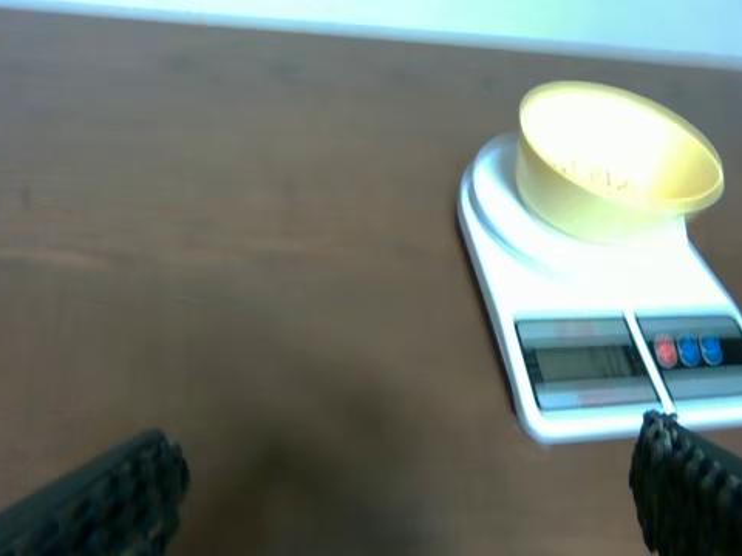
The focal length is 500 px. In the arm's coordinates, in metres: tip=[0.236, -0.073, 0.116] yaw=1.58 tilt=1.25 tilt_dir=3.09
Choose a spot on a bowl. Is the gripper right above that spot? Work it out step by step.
Bowl: at (608, 209)
Where the gripper would land: below the image
Offset right in the image ≈ 0.109 m
Offset up in the image ≈ 0.161 m
Image right, in the arm's axes = (cos(yaw), sin(yaw)) = (cos(1.58), sin(1.58)) = (-0.009, 1.000)
Image up, in the arm's axes = (-sin(yaw), cos(yaw)) = (-1.000, -0.009)
Move = offset right × image right + offset up × image up = 0.109 × (-0.009, 1.000) + 0.161 × (-1.000, -0.009) = (-0.162, 0.108) m
Goal = tip + move = (0.236, -0.073) + (-0.162, 0.108) = (0.074, 0.035) m
Distance to move = √((-0.162)² + 0.108²) = 0.195 m
Lined up (within 0.02 m)? 0.195 ≥ 0.02, so no
